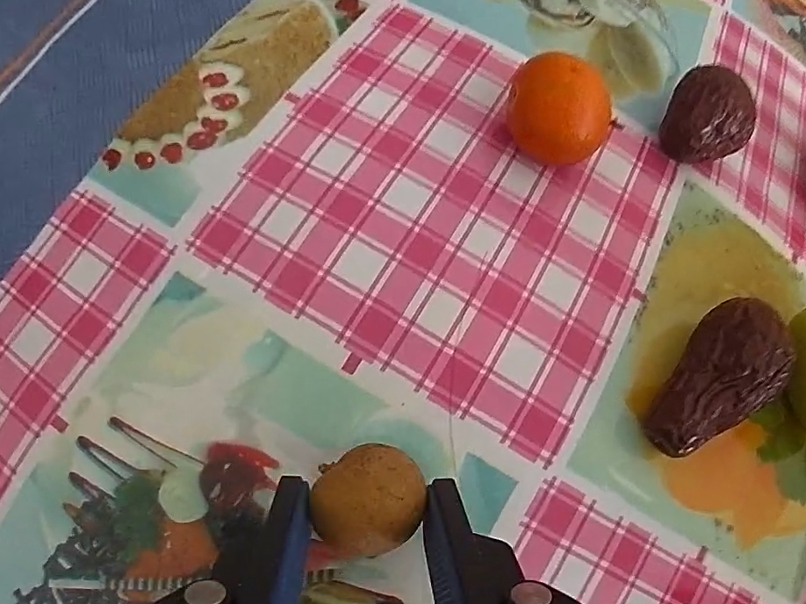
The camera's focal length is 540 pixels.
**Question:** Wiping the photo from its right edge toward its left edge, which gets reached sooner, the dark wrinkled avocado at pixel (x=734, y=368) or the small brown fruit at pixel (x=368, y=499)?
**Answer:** the dark wrinkled avocado

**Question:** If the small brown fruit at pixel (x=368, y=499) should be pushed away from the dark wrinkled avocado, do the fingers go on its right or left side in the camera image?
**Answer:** right

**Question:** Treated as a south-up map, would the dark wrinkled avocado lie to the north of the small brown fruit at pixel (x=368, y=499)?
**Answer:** no

